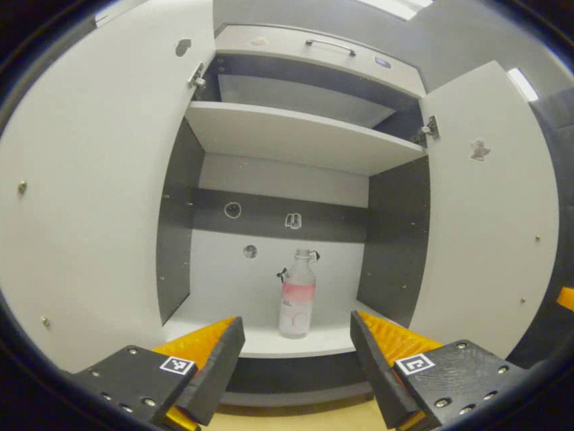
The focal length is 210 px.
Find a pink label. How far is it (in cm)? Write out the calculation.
Location: (297, 295)
Edge pixels: (281, 292), (314, 294)
Size in the image = √((314 − 281)² + (294 − 292)²) = 33 px
True size ≈ 6.1 cm
Distance from the camera = focal length × true size / size in the image = 210 × 6.1 / 33 = 38.8 cm
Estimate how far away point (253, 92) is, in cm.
51.9
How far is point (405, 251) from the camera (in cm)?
46.4
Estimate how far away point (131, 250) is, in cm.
21.4
